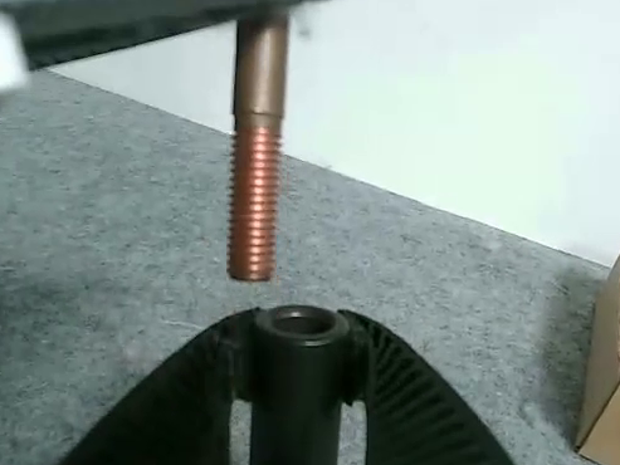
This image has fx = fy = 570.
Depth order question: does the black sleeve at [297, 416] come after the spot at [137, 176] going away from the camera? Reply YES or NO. NO.
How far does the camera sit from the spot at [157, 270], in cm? 34.8 cm.
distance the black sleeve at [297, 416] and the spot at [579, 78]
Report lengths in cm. 37.2 cm.
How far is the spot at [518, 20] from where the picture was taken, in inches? 15.6 in.
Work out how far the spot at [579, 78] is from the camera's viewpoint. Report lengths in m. 0.395 m.
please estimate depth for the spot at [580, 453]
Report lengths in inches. 10.9 in.
